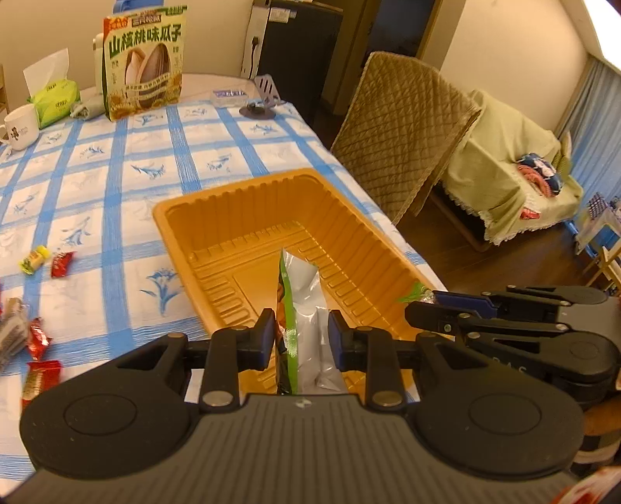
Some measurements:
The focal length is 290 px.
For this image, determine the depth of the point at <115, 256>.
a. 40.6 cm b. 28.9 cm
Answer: b
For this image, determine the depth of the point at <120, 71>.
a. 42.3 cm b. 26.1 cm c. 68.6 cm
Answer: a
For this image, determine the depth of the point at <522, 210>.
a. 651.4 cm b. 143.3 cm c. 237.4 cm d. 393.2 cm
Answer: b
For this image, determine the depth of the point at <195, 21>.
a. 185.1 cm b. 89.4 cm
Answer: b
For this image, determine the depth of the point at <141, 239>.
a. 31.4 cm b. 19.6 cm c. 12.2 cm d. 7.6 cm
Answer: a
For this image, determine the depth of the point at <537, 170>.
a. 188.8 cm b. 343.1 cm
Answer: a
